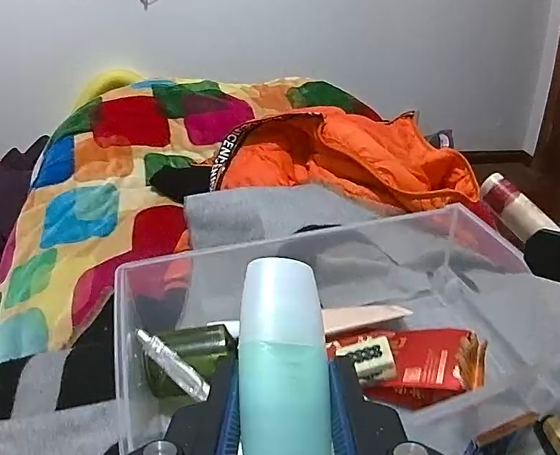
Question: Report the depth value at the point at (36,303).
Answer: 48.1 centimetres.

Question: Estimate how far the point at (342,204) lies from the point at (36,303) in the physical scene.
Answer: 39.4 centimetres.

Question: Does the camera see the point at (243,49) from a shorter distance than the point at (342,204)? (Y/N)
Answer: N.

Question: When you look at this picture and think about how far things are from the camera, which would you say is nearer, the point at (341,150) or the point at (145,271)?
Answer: The point at (145,271).

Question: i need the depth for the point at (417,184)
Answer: 55.1 centimetres.

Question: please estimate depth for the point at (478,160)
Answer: 225.6 centimetres.

